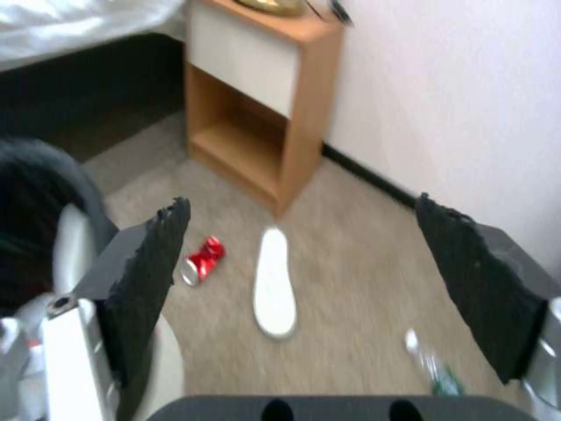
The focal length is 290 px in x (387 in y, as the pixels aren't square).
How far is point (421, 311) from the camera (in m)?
0.830
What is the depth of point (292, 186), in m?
0.968
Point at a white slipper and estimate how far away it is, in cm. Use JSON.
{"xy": [273, 296], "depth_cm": 73.4}
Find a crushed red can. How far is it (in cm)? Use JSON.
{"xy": [201, 262], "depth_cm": 75.0}
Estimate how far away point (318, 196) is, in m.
1.067
